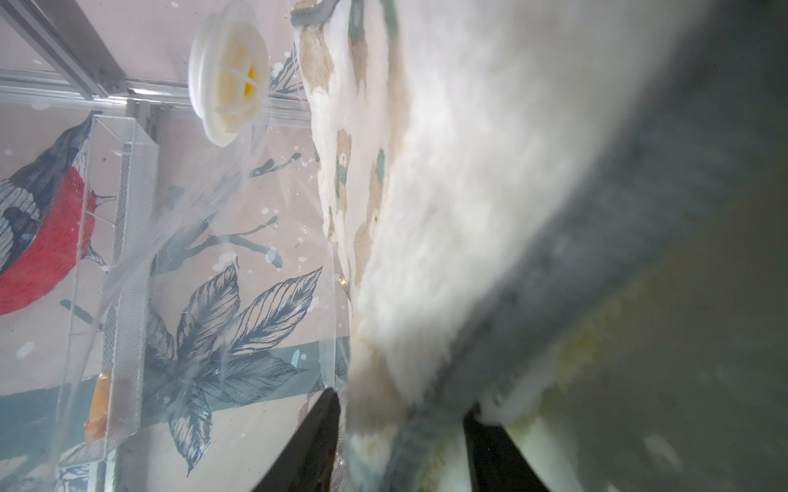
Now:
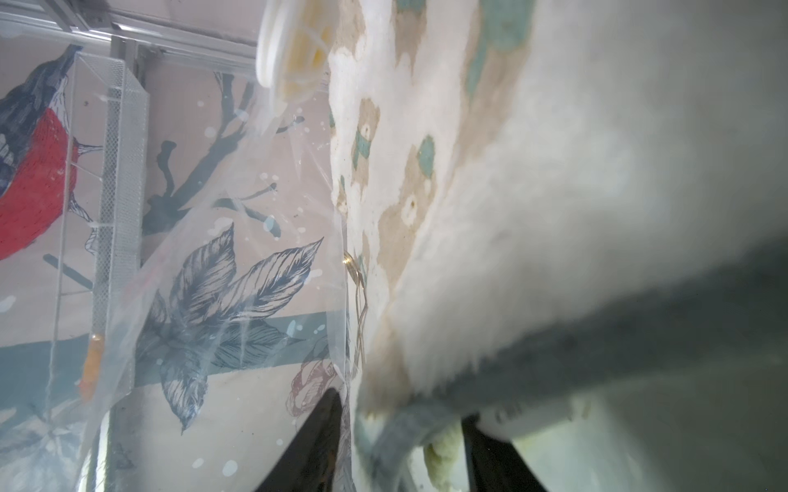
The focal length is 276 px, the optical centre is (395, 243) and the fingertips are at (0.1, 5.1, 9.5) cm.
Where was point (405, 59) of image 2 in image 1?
[362, 85]
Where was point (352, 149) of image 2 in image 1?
[334, 179]
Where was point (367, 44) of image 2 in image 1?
[336, 80]
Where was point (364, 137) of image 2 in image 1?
[342, 165]
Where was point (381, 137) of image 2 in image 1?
[353, 162]
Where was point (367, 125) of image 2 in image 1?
[343, 154]
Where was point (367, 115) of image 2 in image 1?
[343, 145]
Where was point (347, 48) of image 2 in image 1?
[321, 87]
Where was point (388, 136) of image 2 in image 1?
[357, 159]
